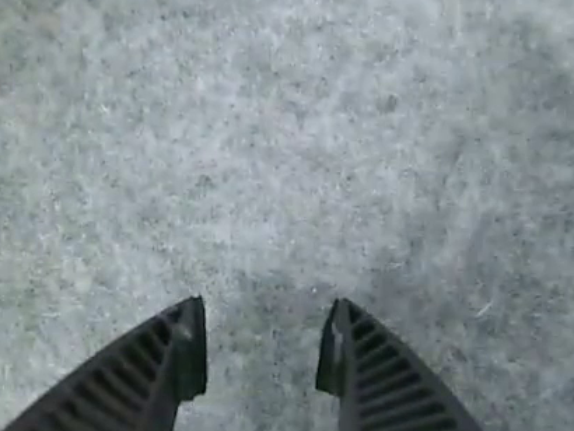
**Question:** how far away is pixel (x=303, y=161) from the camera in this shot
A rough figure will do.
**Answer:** 16cm.

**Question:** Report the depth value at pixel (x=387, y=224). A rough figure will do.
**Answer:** 16cm.

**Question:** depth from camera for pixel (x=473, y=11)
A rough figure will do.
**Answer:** 17cm.

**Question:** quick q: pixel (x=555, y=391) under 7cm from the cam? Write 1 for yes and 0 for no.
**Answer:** 0

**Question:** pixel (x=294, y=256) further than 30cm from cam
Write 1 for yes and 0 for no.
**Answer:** 0

